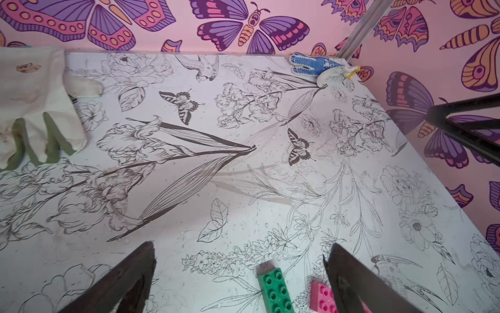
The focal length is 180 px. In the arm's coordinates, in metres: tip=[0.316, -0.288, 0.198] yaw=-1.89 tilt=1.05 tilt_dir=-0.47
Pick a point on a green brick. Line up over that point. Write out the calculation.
Green brick: at (275, 289)
Going straight down, the gripper lands at: (209, 265)
Offset right in the image ≈ 0.090 m
Offset up in the image ≈ -0.028 m
Image right, in the arm's axes = (cos(yaw), sin(yaw)) = (cos(-1.89), sin(-1.89)) = (-0.314, -0.949)
Image up, in the arm's axes = (-sin(yaw), cos(yaw)) = (0.949, -0.314)
Move = offset right * image right + offset up * image up = 0.090 * (-0.314, -0.949) + (-0.028) * (0.949, -0.314) = (-0.055, -0.077) m
New position = tip + move = (0.316, -0.288) + (-0.055, -0.077) = (0.261, -0.365) m
Distance to move = sqrt((-0.055)^2 + (-0.077)^2) = 0.095 m
Lined up before the move (within 0.02 m)? 0.095 >= 0.02, so no
